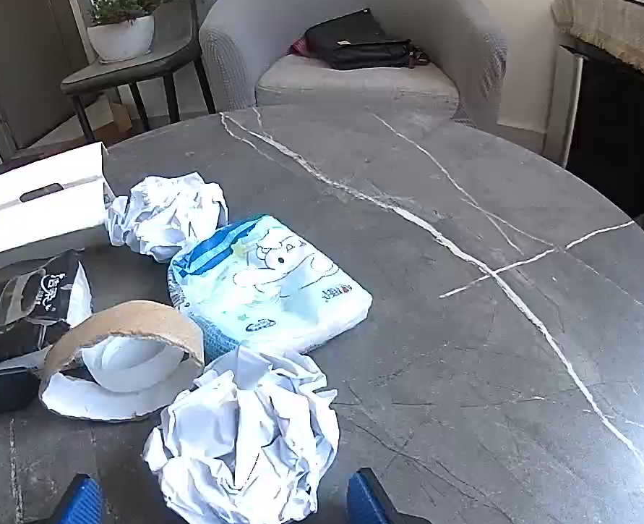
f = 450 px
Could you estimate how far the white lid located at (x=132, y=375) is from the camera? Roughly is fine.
15 cm

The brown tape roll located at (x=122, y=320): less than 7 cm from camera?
No

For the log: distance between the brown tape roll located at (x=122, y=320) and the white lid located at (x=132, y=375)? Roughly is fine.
3 cm

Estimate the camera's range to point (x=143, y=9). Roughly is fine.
114 cm

